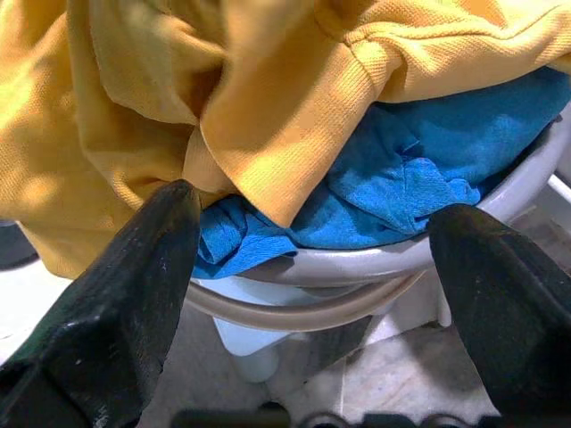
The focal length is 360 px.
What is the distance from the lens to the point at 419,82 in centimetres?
12.8

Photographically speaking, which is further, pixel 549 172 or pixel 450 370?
pixel 450 370

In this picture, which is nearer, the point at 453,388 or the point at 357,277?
the point at 357,277

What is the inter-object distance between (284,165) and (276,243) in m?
0.035

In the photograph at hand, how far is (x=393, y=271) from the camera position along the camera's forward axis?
0.153 m

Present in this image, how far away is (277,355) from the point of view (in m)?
0.679

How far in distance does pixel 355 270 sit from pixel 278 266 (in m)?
0.033

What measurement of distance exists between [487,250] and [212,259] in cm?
10.7

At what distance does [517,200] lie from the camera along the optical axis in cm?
16.6

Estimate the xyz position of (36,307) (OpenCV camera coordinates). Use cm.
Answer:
(-54.2, 21.8, 75.8)

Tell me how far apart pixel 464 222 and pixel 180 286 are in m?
0.071

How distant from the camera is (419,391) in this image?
0.673 meters

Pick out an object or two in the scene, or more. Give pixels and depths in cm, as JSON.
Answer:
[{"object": "blue cloth", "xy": [393, 192], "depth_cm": 14.8}]

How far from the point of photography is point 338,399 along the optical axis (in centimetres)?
67.0

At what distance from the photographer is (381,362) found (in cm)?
69.6

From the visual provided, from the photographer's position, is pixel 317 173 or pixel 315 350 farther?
pixel 315 350

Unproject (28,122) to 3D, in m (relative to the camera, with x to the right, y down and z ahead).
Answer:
(-0.102, -0.033, 0.139)

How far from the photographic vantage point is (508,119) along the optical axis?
0.517 feet
